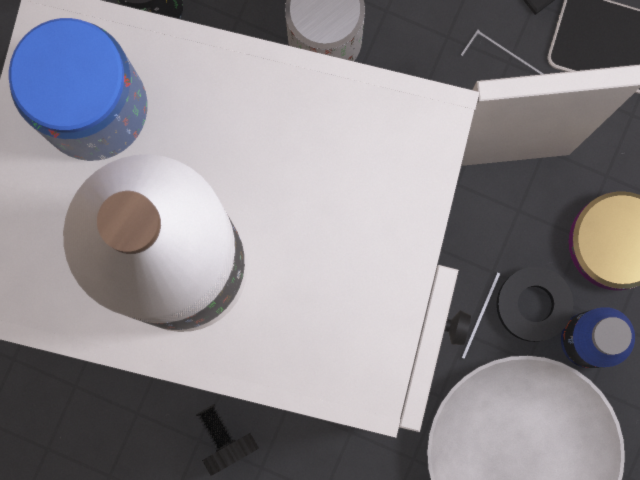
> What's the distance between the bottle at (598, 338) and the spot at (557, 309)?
0.11 m
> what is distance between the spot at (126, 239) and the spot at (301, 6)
0.59 m
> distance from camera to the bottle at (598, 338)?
1.34 m
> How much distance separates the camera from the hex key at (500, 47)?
1.48 m
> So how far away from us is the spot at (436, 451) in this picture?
1.42 m
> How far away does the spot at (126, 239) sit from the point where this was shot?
0.81 m
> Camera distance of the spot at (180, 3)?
1.46 m
